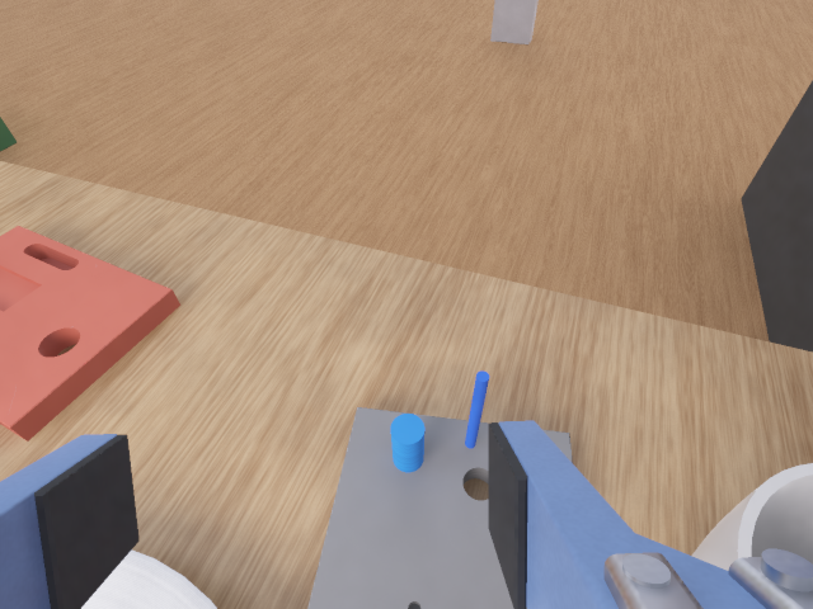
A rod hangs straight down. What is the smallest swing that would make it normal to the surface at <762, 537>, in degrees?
82 deg.
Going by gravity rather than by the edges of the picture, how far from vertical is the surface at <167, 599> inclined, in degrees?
64 deg.
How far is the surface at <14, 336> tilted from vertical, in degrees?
90 deg.
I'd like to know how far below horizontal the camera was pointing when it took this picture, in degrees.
47 deg.
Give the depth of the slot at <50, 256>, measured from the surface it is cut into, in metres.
0.013 m.
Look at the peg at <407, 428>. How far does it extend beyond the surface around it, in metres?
0.026 m.
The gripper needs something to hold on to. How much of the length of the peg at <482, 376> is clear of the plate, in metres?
0.054 m.
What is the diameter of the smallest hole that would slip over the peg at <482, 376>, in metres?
0.005 m.
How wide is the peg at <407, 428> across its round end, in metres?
0.014 m.
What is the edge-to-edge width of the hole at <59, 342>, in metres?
0.021 m.
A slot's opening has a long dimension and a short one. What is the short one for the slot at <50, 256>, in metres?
0.011 m.
